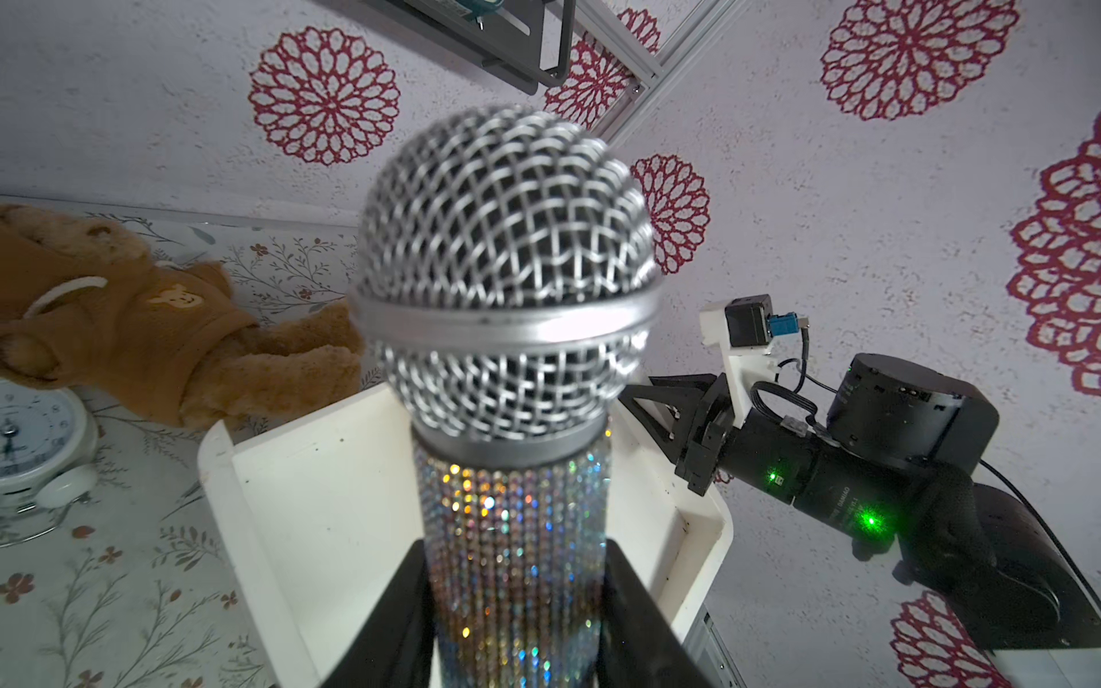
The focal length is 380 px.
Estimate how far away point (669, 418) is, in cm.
36.6
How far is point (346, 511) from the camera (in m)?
0.279
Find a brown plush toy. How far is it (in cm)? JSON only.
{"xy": [112, 321], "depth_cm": 30.0}
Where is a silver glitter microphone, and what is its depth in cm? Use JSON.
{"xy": [506, 294], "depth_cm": 5.2}
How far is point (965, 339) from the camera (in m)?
0.487
